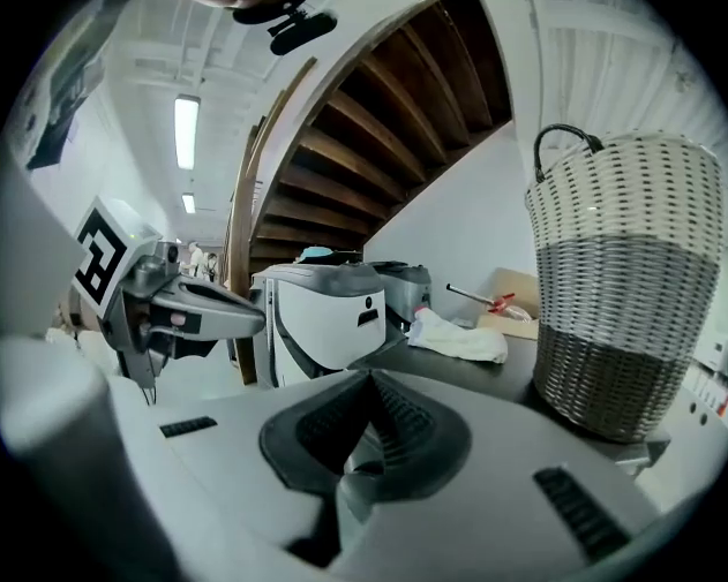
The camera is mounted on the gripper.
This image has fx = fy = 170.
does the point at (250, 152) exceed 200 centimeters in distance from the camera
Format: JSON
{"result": false}
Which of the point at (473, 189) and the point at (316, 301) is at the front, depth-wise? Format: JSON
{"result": "point at (316, 301)"}
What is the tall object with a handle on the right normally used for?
storing or carrying things, such as laundry
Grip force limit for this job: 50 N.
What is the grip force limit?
50 N
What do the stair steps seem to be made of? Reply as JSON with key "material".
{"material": "wood"}
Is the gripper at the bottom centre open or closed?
its tips look closed together
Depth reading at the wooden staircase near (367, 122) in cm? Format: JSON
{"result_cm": 81.5}
